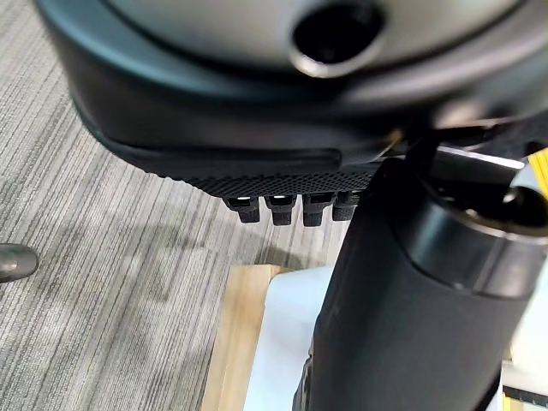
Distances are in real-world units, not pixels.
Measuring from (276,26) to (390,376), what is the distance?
8.4 cm

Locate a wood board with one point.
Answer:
(229, 335)

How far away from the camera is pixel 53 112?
493 mm

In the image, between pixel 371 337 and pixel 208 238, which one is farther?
pixel 208 238

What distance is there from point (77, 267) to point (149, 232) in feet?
0.458

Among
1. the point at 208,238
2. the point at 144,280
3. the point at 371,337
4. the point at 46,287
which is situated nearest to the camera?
the point at 371,337

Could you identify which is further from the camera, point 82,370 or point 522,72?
point 82,370

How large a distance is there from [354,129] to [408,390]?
0.070 m

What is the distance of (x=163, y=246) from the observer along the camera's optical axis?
0.596 meters

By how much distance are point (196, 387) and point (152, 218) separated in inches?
16.01

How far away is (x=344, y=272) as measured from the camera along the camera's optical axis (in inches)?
3.03

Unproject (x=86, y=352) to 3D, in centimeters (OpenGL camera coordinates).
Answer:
(-37.8, -25.6, -48.9)

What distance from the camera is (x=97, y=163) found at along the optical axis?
0.531 m

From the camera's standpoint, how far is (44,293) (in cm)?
46.1

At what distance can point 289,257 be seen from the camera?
83.5cm

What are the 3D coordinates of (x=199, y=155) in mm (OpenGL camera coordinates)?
(-21, 14, -61)

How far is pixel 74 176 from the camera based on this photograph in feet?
1.655

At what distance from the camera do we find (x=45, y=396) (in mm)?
446
